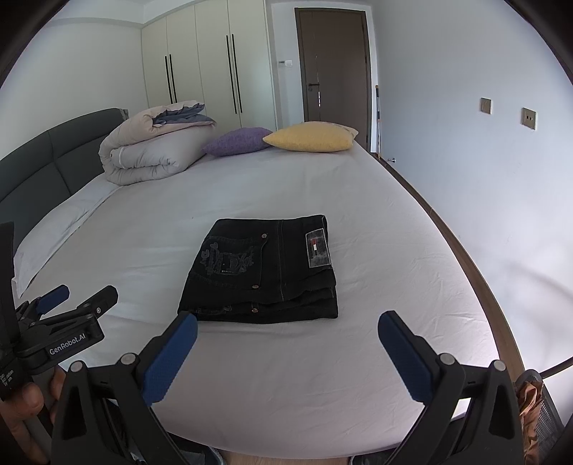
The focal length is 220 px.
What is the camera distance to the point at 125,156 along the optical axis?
980mm

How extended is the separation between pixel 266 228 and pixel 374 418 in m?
0.416

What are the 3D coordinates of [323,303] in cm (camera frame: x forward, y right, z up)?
(31.9, 6.1, -8.6)

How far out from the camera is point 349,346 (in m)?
0.281

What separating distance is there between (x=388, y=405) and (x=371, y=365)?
6.4 centimetres

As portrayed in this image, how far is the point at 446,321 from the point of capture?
0.272m

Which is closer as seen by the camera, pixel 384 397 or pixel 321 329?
pixel 384 397

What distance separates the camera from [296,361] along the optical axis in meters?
0.277

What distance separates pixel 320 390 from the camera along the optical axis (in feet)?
0.776

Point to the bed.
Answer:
(358, 200)

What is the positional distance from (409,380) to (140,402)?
0.107 m

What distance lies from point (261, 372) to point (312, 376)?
2.71 inches

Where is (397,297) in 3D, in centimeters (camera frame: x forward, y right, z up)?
(33.1, 19.3, -8.7)

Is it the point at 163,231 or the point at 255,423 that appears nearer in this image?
the point at 255,423

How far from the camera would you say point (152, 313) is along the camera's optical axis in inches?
14.06

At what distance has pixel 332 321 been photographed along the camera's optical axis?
32.0 cm

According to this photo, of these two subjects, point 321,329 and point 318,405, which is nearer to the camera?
point 318,405

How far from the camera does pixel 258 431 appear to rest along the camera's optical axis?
7.81 inches
